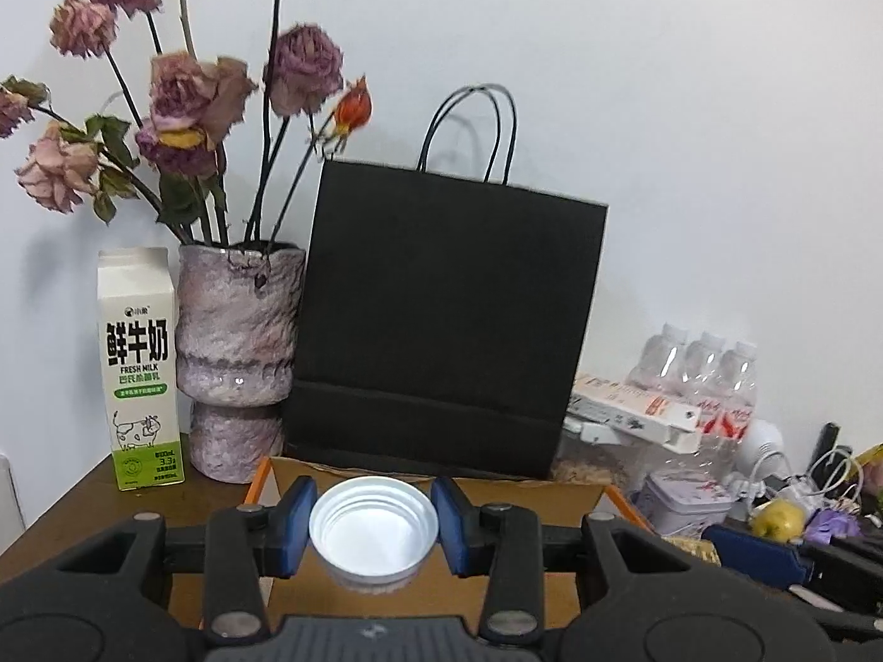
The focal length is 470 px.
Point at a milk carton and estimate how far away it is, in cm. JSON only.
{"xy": [133, 279], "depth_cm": 38.4}
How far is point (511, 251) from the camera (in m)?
0.383
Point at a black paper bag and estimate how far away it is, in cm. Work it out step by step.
Location: (446, 304)
Endpoints: (301, 306), (580, 350)
Size in pixels = √((580 - 301)² + (350 - 306)²) = 282 px
True size ≈ 25.2 cm
Depth = focal length · true size / size in pixels = 470 · 25.2 / 282 = 42.0 cm
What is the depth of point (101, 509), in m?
0.387
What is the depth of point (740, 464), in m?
0.480
